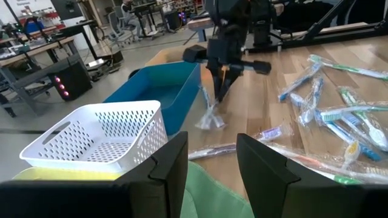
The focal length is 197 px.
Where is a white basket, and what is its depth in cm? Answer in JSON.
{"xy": [103, 136], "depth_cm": 42.6}
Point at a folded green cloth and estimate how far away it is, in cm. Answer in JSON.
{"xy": [209, 197], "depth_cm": 26.2}
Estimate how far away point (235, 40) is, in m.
0.357
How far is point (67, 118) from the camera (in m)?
0.369
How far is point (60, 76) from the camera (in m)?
2.892
